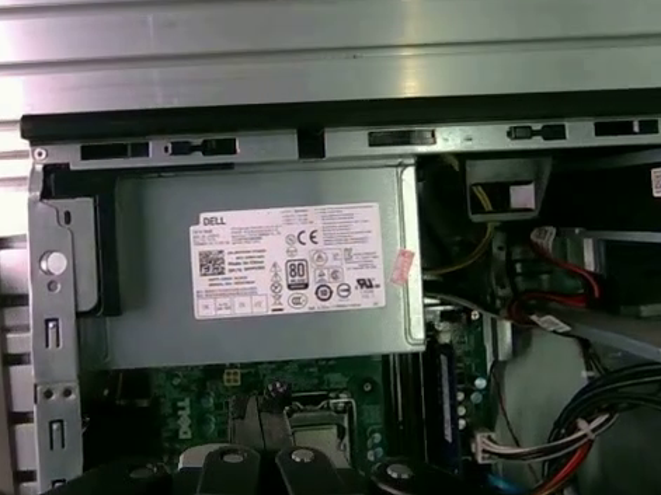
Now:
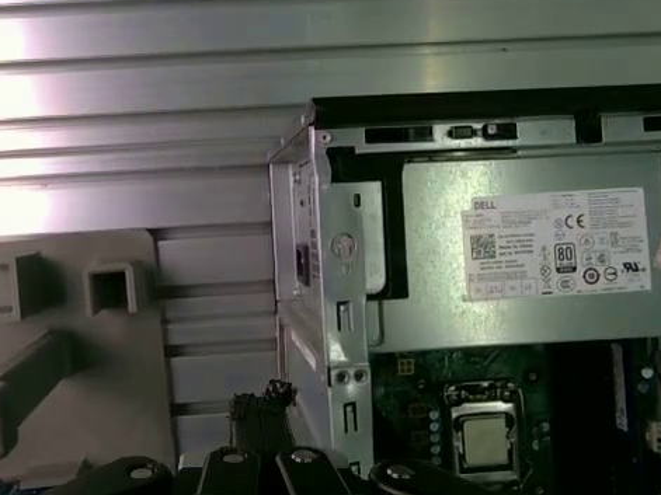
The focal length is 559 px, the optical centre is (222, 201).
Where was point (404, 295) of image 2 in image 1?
[118, 312]
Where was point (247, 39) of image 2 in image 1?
[89, 49]
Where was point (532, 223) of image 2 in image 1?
[263, 239]
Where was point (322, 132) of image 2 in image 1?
[37, 149]
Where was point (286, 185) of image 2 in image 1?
hidden
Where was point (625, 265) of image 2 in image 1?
[359, 282]
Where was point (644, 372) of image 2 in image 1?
[478, 382]
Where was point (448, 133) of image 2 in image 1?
[165, 149]
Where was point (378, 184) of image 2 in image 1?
[90, 201]
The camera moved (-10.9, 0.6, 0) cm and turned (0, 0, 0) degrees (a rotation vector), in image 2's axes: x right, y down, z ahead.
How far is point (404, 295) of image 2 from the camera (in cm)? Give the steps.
Same point in image 1: (118, 312)
Lens distortion: small
Corrected for the turn = (118, 312) rotated by (0, 0, 0) degrees = (118, 312)
Shift in x = 118 - 404 = -286 px
Pixels from centre = 118 - 222 = -104 px
Depth = (focal length × move right - pixels from centre × move ahead) / shift = (559 × (-10.9) - (-104) × 0) / (-286) = (-6093.1 - 0) / (-286) = -6093.1 / (-286) = 21.3 cm
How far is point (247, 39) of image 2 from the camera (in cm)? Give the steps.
Same point in image 1: (89, 49)
Lens distortion: small
Corrected for the turn = (89, 49) rotated by (0, 0, 0) degrees = (89, 49)
Shift in x = 89 - 247 = -158 px
Pixels from centre = 89 - 222 = -133 px
Depth = (focal length × move right - pixels from centre × move ahead) / shift = (559 × (-10.9) - (-133) × 0) / (-158) = (-6093.1 - 0) / (-158) = -6093.1 / (-158) = 38.6 cm
